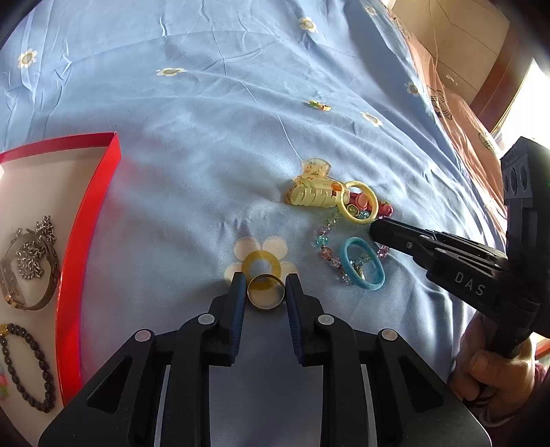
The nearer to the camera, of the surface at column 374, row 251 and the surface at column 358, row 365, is the surface at column 358, row 365.
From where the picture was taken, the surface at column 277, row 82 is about 0.273 metres away.
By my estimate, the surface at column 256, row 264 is 0.128 metres from the camera.
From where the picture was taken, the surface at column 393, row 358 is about 0.052 metres away.
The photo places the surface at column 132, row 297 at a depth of 0.098 metres.
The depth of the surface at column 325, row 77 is 0.340 metres.
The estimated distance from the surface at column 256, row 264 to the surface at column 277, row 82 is 0.286 metres.
